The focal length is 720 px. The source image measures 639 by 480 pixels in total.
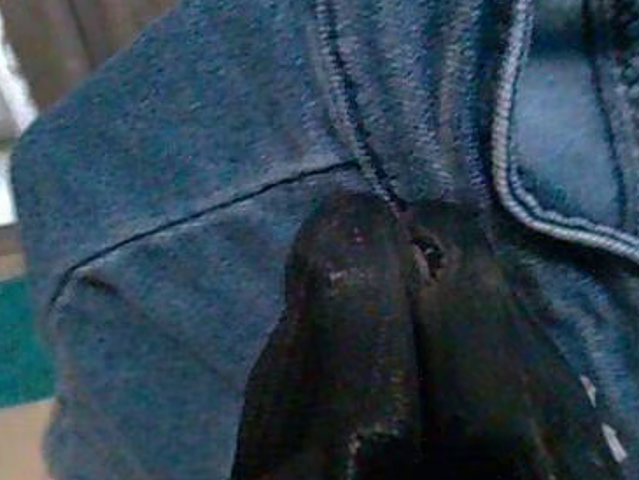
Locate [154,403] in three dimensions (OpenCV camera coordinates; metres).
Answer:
(-0.032, 0.032, 0.143)

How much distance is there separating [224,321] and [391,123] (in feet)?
0.154

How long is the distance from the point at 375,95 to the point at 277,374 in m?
0.047

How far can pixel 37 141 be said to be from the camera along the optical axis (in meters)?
0.130

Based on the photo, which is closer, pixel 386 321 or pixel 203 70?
pixel 386 321

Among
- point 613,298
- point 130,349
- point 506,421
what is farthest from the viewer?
point 130,349

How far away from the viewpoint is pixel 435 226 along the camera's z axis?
84 millimetres

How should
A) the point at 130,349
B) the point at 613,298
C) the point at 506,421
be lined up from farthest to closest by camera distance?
the point at 130,349 > the point at 613,298 > the point at 506,421

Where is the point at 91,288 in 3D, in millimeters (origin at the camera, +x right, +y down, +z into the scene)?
(-41, 8, 129)

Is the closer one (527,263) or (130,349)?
(527,263)

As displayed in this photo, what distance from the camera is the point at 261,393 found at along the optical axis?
0.070 meters

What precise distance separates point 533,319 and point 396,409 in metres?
0.023

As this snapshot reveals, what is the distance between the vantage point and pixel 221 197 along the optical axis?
11.6cm

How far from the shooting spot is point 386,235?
3.10 inches

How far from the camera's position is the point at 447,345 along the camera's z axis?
0.226ft

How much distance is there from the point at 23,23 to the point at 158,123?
0.982 metres

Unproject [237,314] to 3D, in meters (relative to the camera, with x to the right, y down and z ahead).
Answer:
(-0.014, 0.012, 0.123)

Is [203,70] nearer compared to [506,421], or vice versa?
[506,421]

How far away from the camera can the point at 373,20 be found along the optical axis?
9.9 cm

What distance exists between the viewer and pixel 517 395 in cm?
6.3

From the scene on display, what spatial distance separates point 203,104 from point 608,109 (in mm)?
64

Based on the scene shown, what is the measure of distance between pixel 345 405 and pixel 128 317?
0.256 feet

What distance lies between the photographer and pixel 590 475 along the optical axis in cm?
6.2
